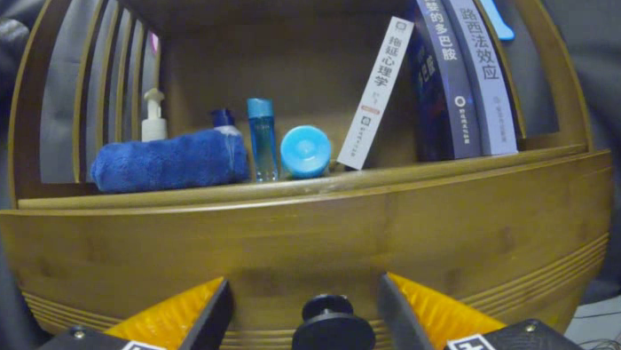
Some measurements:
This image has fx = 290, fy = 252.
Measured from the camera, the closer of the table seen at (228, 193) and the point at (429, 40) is the table seen at (228, 193).
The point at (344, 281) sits 6 inches from the camera.
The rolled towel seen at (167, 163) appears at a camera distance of 11 inches.
